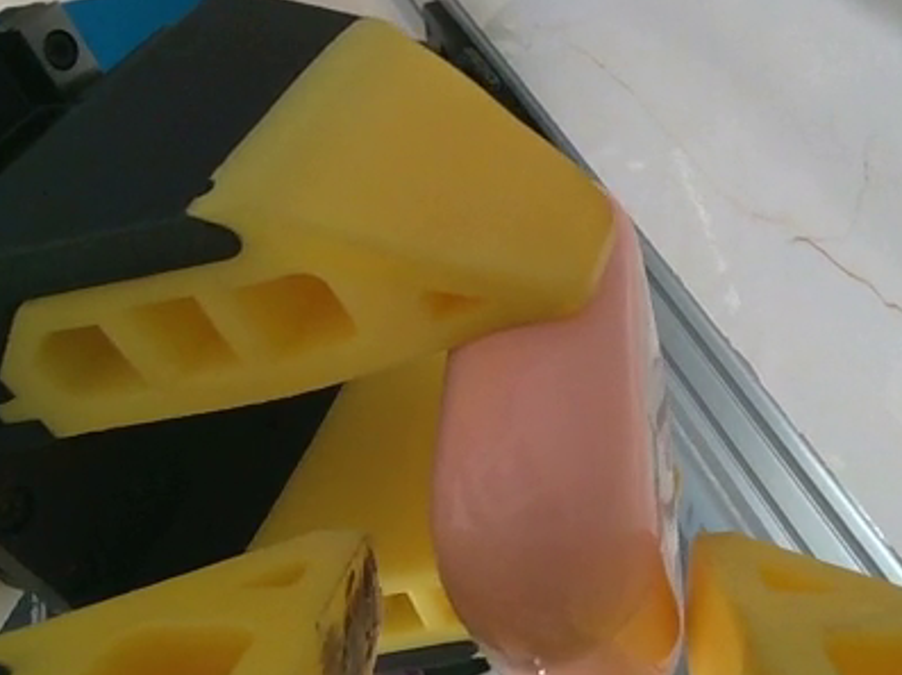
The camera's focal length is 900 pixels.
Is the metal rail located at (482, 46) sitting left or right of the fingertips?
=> Left
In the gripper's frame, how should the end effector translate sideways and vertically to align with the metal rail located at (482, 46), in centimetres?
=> Left: 2.6 centimetres, down: 4.6 centimetres
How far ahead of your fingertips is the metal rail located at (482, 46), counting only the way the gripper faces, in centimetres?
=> 40.9 centimetres
